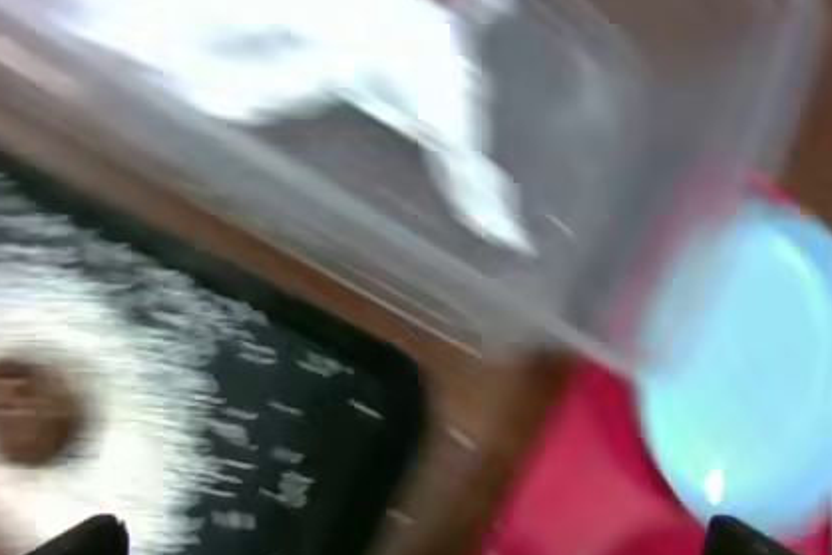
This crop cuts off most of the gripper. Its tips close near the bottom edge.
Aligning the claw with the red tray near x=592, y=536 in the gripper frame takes 9 centimeters right and 18 centimeters down.
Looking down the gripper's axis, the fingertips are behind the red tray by 19 centimeters.
